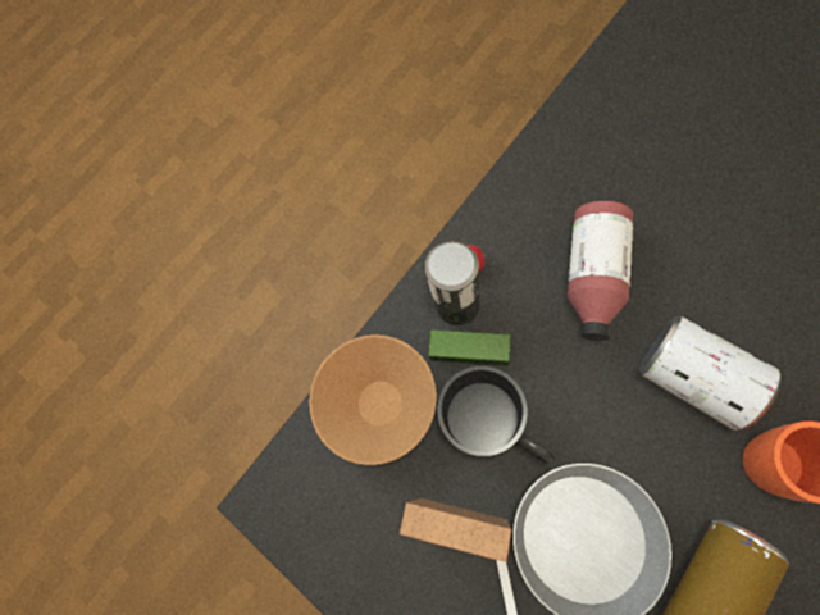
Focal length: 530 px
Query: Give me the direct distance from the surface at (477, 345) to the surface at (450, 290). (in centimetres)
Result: 10.9
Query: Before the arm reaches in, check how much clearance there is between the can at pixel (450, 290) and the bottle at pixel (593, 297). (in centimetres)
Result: 9.9
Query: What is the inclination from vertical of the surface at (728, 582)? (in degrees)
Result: 68
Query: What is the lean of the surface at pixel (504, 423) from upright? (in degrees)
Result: 90
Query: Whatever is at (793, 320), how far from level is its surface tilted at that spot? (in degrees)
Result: 0
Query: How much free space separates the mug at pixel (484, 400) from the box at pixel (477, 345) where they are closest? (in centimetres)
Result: 1.9
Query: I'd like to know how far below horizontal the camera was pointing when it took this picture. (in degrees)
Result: 71
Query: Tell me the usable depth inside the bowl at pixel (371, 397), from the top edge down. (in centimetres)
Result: 4.7
